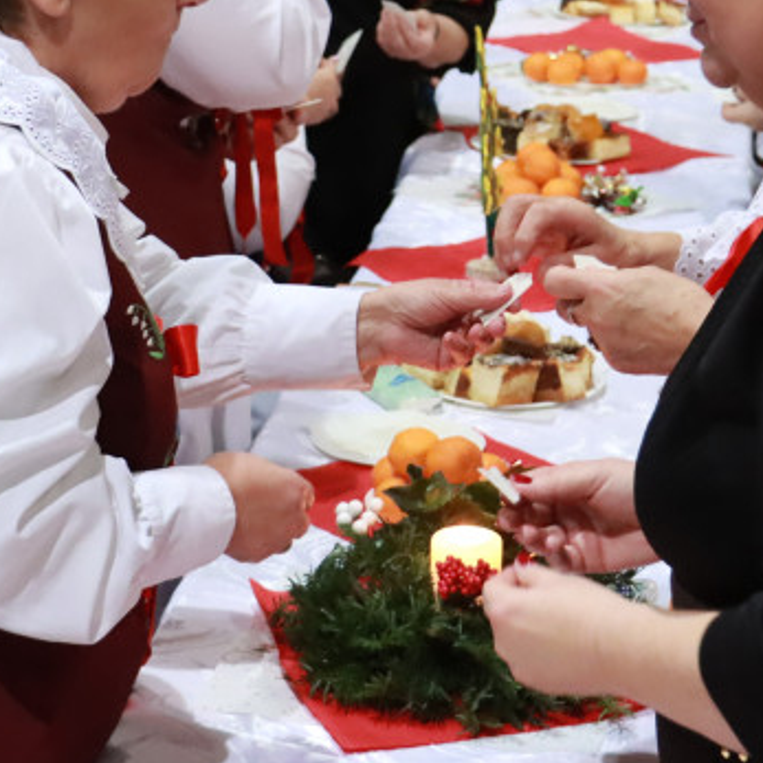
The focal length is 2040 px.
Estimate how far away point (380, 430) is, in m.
2.484
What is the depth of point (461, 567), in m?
1.908
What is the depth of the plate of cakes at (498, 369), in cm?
264.3
